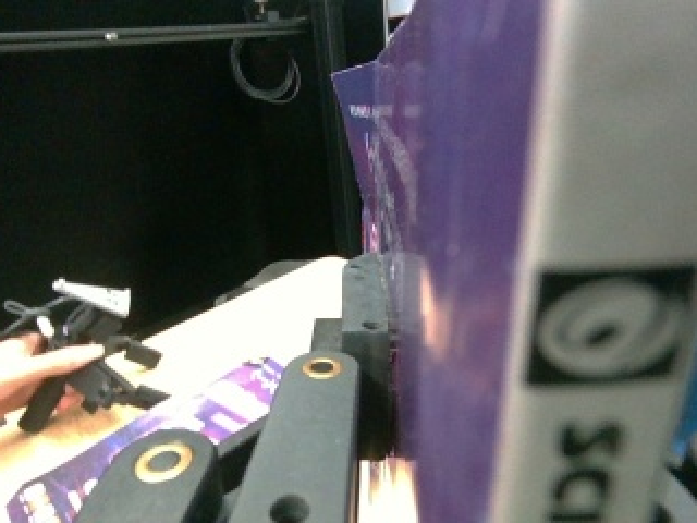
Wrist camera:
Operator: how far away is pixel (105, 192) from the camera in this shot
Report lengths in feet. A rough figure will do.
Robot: 5 ft
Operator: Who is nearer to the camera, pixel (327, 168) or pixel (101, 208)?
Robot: Pixel (101, 208)
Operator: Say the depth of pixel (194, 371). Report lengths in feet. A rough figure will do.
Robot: 2 ft
